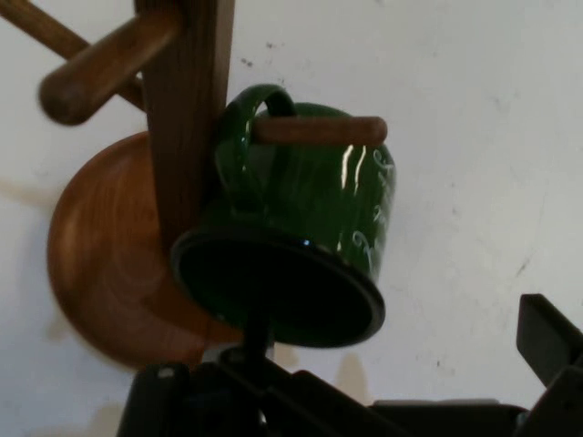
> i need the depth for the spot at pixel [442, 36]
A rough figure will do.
45 cm from the camera.
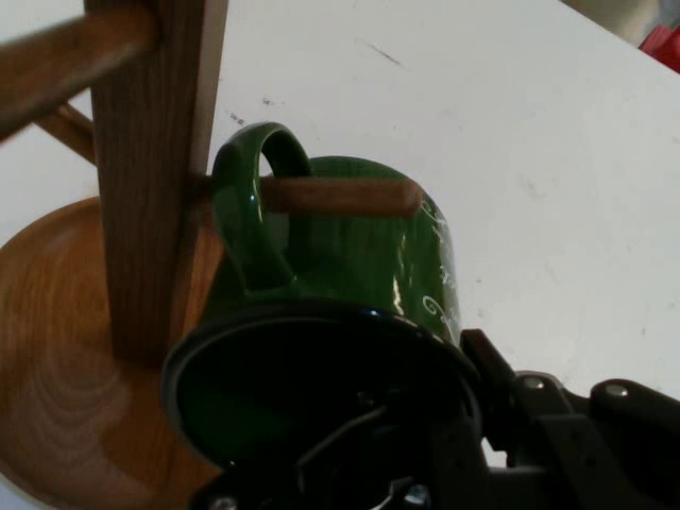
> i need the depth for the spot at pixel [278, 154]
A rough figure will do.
16 cm from the camera.
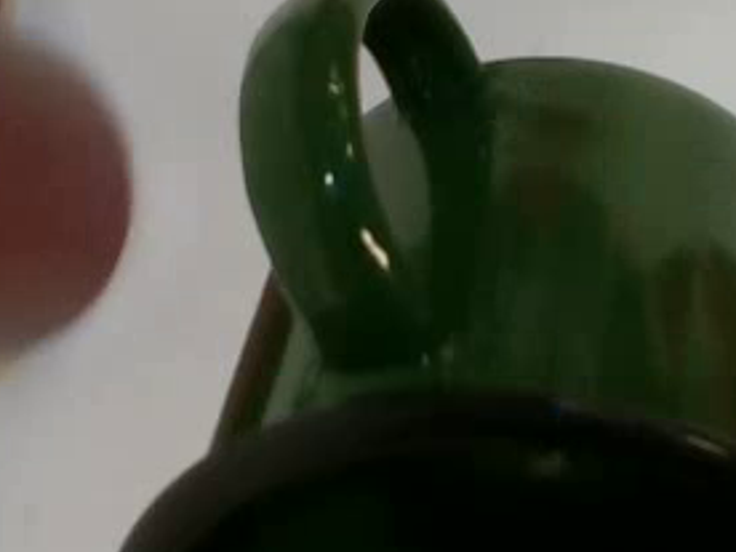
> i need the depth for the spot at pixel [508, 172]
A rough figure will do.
16 cm from the camera.
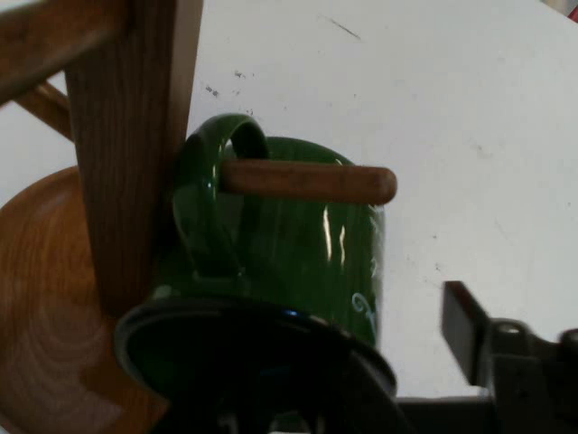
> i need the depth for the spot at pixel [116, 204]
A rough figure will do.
17 cm from the camera.
